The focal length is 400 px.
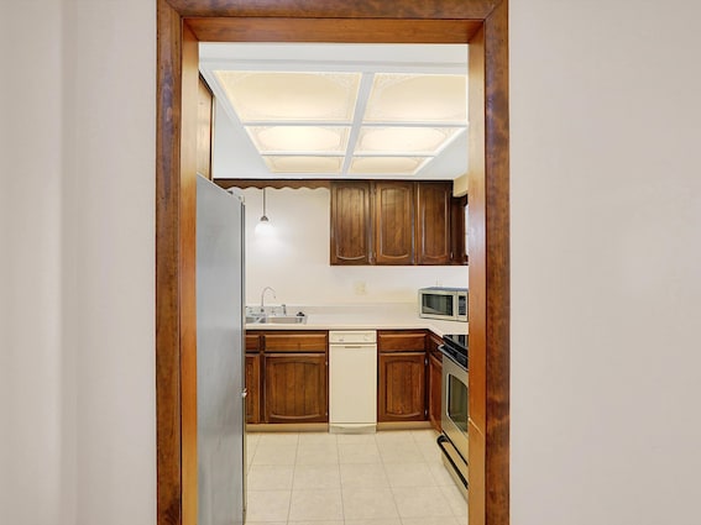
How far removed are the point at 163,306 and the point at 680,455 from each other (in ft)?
4.26

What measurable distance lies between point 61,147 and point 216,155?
85.2 inches

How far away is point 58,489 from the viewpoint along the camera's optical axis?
36.0 inches

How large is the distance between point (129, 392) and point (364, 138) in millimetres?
2049

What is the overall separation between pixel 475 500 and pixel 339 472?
204cm

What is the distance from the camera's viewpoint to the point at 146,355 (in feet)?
3.13

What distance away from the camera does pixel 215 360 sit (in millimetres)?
1348

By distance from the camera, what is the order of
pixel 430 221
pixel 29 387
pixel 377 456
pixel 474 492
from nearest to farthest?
pixel 29 387, pixel 474 492, pixel 377 456, pixel 430 221

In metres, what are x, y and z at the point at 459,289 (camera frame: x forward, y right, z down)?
(3.66, 0.98, 0.25)

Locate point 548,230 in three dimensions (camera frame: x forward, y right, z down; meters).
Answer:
(0.99, 0.48, -0.08)

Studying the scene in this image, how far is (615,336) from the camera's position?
999 millimetres

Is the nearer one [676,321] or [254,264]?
[676,321]

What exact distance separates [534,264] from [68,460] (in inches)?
47.2

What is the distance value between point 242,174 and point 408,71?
7.88 ft

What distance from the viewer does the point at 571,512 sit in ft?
3.24

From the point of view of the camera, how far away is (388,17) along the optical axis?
38.1 inches

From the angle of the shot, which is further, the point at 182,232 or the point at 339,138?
the point at 339,138

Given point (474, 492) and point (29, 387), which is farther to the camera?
point (474, 492)

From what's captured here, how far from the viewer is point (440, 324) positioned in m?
3.64

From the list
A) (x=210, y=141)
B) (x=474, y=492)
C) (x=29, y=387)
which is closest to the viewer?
(x=29, y=387)

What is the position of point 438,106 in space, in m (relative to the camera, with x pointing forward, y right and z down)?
(2.03, 0.44, -0.78)

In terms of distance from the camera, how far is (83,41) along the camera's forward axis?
3.08ft

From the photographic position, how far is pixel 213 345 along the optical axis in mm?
1312
